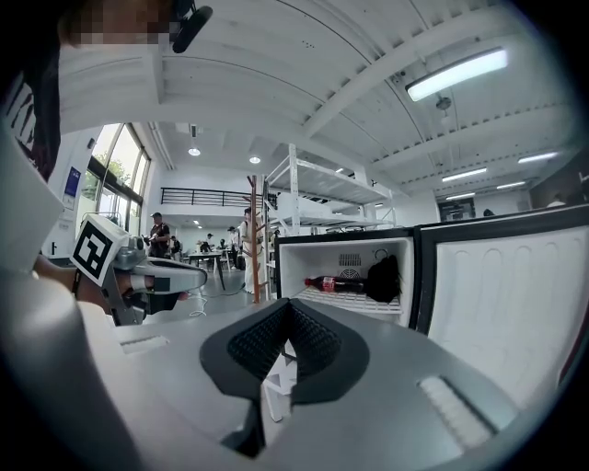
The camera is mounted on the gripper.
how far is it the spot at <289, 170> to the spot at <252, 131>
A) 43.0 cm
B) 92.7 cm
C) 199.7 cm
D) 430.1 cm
B
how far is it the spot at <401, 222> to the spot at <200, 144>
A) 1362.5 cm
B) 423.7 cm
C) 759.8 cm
C
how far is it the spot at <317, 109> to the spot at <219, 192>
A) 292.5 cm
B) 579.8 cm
B
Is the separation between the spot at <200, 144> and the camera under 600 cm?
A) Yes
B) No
A
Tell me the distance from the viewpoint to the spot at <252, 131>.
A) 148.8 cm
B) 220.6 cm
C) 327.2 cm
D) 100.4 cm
A
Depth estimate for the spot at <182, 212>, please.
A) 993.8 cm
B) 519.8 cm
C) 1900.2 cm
B
